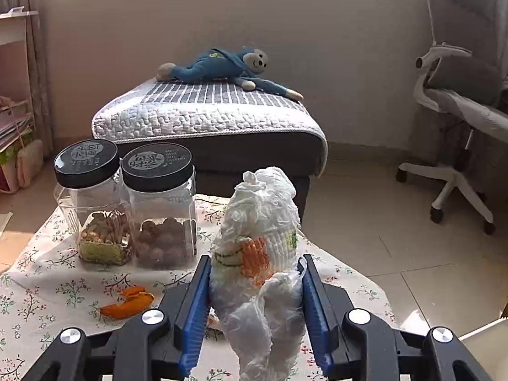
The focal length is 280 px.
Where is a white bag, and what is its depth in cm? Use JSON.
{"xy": [255, 276], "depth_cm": 10.2}
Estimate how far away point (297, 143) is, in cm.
62.9
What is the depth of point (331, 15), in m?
1.010
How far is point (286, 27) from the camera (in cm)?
103.4
